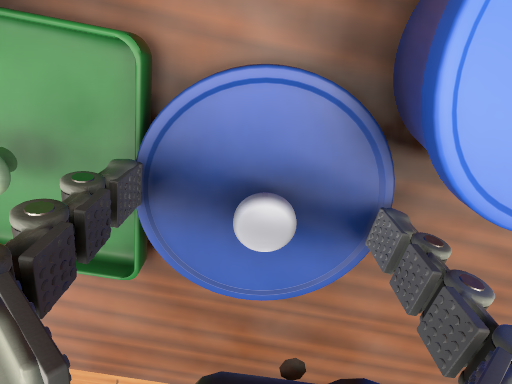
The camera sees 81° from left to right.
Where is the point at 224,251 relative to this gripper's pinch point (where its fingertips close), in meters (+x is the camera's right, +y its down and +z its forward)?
(-0.019, 0.026, 0.014)

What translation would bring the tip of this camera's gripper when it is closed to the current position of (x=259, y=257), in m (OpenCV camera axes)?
(0.000, 0.030, 0.016)

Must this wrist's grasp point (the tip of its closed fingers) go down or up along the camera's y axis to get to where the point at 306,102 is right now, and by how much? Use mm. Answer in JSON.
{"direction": "up", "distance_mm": 45}

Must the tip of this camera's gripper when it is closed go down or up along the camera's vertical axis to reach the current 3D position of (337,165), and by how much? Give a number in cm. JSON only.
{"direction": "up", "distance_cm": 1.9}

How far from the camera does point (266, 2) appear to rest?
0.129 m

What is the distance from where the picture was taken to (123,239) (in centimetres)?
18.0

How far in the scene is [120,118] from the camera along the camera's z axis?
149 millimetres

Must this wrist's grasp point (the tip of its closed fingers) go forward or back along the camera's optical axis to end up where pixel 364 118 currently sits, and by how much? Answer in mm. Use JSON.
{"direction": "back", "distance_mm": 18}

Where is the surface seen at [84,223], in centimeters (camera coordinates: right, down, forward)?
(-5.6, 1.0, 9.9)

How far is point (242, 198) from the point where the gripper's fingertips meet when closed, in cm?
0.9

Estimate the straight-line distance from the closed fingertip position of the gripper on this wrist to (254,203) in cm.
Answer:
2.4

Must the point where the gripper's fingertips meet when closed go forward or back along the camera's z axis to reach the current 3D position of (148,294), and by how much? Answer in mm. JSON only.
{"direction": "forward", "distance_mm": 52}

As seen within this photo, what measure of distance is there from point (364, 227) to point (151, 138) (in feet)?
0.373

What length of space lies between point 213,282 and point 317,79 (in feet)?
0.393

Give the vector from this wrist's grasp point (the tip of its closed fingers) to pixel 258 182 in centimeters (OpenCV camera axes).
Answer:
(-0.1, -1.1, -0.3)

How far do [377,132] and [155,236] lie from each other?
12.0 centimetres

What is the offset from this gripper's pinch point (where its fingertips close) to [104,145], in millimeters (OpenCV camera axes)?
(-80, -30, 6)

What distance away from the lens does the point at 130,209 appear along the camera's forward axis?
0.445 ft

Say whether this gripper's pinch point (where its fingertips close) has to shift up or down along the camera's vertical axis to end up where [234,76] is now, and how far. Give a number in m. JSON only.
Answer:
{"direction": "up", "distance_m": 0.053}

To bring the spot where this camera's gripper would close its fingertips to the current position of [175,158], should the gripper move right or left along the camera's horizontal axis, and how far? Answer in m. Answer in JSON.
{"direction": "left", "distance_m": 0.040}
